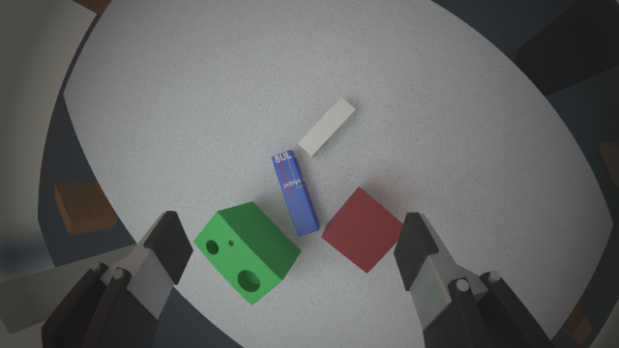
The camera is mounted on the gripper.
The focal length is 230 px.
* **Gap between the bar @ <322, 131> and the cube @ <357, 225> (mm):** 53 mm
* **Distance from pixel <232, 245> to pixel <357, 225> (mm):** 103 mm
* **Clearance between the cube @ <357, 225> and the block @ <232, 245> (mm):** 42 mm
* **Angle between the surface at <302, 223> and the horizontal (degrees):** 0°
